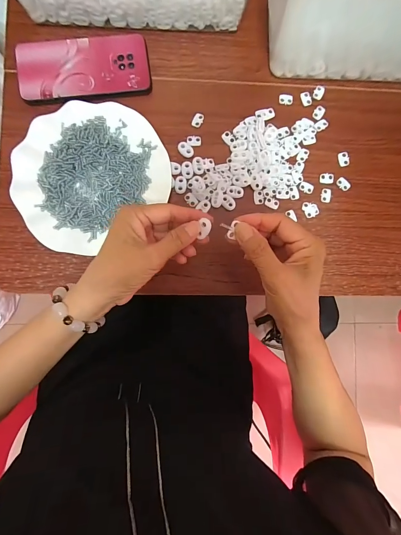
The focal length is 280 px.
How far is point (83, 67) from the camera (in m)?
0.35
